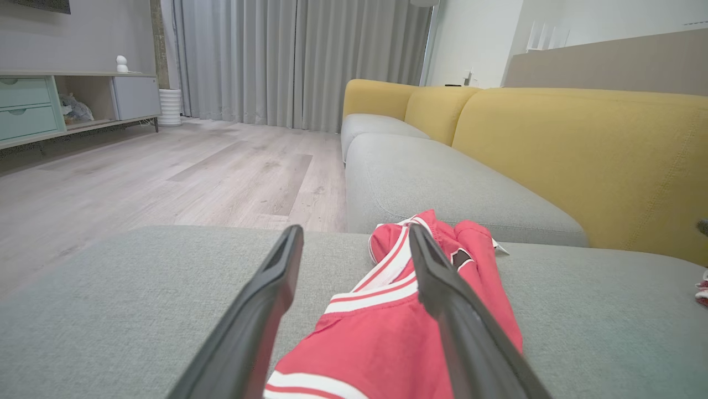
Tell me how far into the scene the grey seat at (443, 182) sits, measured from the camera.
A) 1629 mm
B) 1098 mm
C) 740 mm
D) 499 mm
C)
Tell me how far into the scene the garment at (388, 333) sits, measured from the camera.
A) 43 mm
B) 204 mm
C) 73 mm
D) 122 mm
B)
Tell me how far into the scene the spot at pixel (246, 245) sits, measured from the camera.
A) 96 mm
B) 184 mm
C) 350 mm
C)
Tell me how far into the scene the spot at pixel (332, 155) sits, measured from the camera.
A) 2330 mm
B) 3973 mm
A)
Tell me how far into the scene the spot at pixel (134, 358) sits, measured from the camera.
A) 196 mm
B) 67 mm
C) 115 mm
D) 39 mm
A)
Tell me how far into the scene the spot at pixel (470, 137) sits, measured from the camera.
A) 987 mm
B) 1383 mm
B)
